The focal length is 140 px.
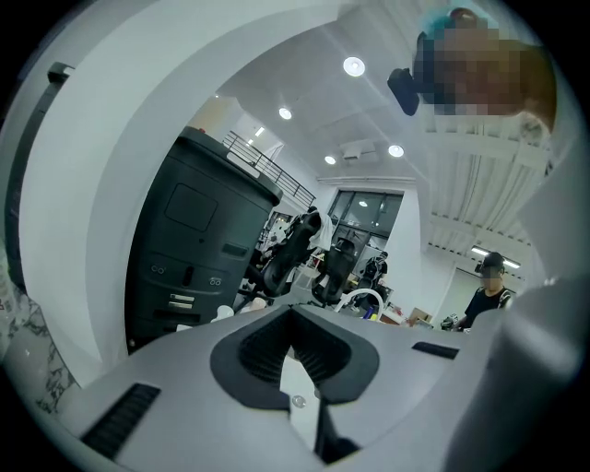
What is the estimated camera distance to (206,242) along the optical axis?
1.529ft

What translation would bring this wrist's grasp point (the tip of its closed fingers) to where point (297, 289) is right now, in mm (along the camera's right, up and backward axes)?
(73, -985, -2470)

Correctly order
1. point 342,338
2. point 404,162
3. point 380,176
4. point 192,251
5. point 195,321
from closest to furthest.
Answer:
point 342,338
point 192,251
point 195,321
point 404,162
point 380,176

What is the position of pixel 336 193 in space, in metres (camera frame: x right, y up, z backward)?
(2.124, 2.144, -6.549)

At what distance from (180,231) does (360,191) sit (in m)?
6.743

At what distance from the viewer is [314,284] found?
178.8 cm

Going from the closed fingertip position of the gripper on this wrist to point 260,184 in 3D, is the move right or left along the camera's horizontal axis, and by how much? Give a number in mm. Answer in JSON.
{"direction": "left", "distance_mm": 128}

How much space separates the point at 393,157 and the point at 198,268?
228.31 inches

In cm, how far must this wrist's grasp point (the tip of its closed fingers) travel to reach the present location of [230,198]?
48.2

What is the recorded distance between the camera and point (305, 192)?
6.873 meters

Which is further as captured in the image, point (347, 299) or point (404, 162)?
point (404, 162)

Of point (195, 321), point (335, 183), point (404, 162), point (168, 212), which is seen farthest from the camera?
point (335, 183)

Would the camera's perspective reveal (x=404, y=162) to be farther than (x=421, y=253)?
Yes

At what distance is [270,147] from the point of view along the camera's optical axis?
5515 mm

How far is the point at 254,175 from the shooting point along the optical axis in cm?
44.8

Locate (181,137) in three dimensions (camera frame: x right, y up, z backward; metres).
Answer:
(-0.330, 0.292, -0.291)

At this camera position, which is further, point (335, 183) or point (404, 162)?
point (335, 183)

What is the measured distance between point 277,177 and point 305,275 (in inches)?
188.94

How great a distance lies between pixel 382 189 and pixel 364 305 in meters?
4.447

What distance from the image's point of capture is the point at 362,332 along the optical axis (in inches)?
2.54

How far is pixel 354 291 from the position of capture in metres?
0.463

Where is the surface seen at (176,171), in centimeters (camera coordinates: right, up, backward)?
(-37.3, 20.7, -34.4)

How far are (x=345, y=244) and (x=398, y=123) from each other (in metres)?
4.096

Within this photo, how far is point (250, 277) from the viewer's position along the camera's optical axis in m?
1.150

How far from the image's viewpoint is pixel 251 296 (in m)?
1.272

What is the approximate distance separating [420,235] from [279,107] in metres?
5.960

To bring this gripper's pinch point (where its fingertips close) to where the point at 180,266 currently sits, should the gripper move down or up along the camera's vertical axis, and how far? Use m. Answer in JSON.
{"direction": "down", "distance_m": 0.059}
